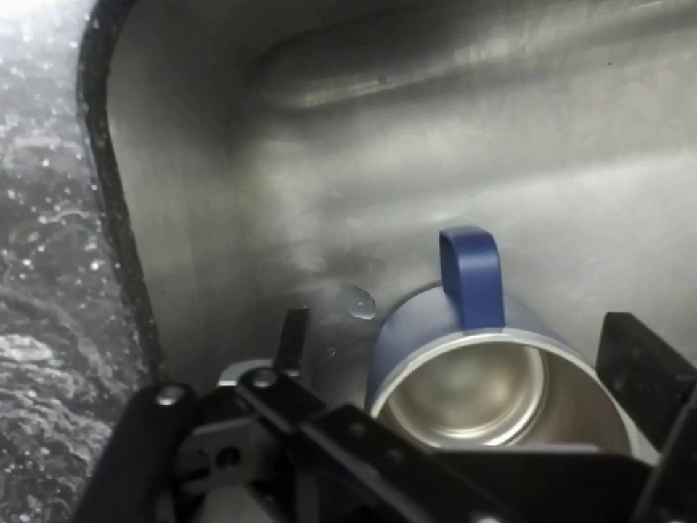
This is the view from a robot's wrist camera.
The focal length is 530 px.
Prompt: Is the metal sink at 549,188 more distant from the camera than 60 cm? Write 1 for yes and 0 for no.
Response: 0

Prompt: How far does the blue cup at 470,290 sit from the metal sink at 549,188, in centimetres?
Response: About 10.8 cm.

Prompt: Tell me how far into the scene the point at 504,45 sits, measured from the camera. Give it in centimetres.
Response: Estimated at 23.7 cm.

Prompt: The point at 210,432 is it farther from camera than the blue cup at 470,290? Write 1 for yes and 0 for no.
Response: 0

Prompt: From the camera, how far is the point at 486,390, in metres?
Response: Close to 0.255 m.

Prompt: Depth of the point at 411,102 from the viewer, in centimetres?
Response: I'd estimate 24.6 cm.

